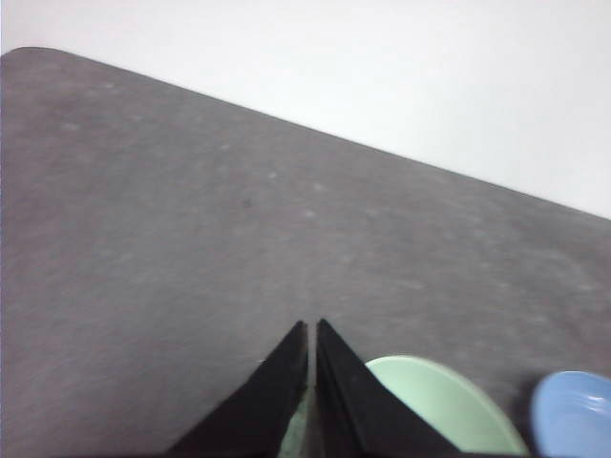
> To drag the blue plate at pixel (x=573, y=411) toward the centre of the photo, which way should it be pulled, right or left?
1. right 2. left
2. left
> Panning which way, left or right, would carry the green bowl at pixel (x=440, y=405) out of view before it ever reaches the centre?
1. left 2. right
1. left
> For the quickest grab of the green bowl at pixel (x=440, y=405), should the gripper parked at the left or right edge of the picture be used?
1. right 2. left
1. right
